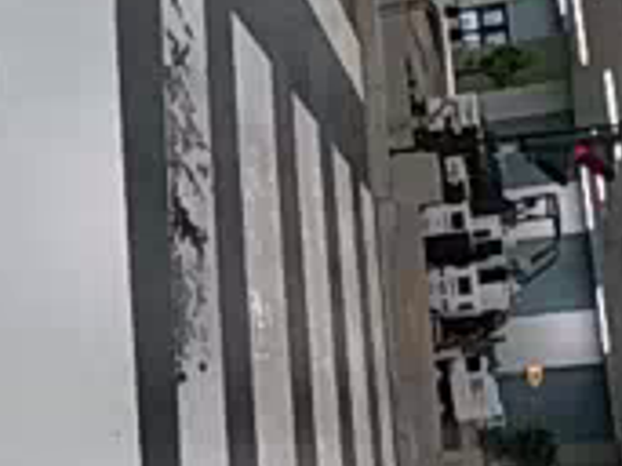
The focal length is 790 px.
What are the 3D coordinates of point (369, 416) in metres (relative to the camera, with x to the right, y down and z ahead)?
(0.398, 1.288, 5.454)

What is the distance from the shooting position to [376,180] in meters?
6.74

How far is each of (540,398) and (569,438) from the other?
2.822ft

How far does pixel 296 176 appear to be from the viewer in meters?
4.28

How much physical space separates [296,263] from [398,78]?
4.57 meters

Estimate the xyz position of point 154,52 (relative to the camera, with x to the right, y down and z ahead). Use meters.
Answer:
(-0.519, -0.588, 2.634)

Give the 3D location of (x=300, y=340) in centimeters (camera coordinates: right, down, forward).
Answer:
(-6.1, 54.1, 392.5)

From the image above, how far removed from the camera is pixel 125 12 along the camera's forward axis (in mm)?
2464

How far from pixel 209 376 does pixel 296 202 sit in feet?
5.41

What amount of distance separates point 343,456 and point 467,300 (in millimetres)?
5014

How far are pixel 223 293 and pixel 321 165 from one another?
6.851 ft

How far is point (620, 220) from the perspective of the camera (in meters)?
11.35

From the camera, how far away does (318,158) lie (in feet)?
15.99

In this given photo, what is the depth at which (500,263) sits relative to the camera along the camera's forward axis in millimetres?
9968

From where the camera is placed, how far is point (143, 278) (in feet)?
7.69

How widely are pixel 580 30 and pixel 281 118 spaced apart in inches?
395.32

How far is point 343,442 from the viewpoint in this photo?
15.128ft

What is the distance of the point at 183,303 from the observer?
2.60 m
